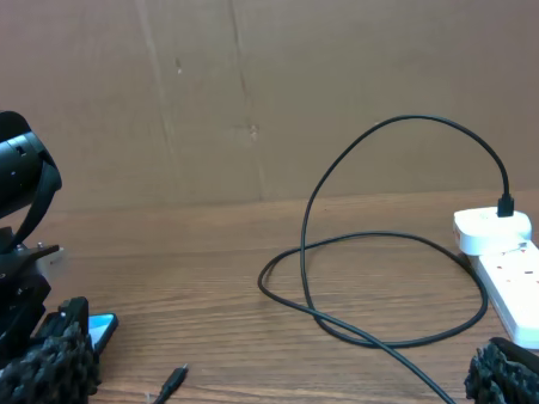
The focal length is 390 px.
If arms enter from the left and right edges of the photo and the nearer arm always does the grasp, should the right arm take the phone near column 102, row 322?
No

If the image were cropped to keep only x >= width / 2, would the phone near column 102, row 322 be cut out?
Yes

